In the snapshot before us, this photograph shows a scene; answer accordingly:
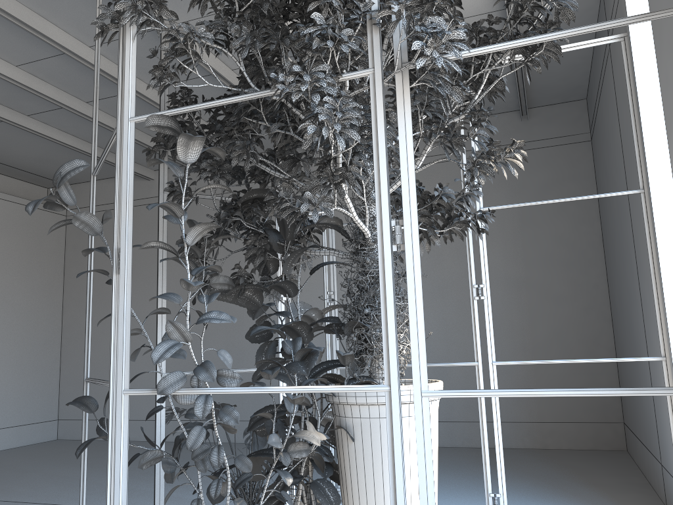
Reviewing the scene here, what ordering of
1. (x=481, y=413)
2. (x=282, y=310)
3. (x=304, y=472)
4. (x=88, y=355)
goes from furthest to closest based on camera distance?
(x=481, y=413) → (x=282, y=310) → (x=304, y=472) → (x=88, y=355)

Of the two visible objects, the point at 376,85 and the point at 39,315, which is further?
the point at 39,315

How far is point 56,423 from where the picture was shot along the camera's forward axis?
31.5 feet

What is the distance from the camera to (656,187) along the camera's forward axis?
3845mm

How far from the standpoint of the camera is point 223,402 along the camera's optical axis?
863 centimetres

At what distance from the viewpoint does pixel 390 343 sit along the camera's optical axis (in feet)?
6.32

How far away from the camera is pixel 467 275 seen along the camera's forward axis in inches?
302

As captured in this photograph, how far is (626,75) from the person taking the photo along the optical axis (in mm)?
4100

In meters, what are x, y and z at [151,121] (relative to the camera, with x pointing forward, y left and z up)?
(2.23, 0.71, 0.50)

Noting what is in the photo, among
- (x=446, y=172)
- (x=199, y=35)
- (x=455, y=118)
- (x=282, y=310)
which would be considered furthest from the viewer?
(x=446, y=172)

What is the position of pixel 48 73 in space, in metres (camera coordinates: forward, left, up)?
(6.28, 3.11, 1.93)

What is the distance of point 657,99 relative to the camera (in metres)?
3.92

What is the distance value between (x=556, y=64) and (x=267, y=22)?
4937 millimetres

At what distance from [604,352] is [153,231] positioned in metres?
6.87

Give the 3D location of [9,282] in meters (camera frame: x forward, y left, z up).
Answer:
(9.00, 5.05, -0.46)

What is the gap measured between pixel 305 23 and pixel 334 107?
3.62 ft

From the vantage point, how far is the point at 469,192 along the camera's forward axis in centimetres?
371

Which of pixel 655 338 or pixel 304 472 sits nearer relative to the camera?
pixel 304 472

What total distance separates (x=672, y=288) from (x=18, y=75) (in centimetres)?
634

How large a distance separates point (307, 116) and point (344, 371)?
6.31m

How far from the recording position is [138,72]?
6.34 m

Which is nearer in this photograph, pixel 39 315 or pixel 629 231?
pixel 629 231

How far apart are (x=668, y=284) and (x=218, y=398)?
6573 mm
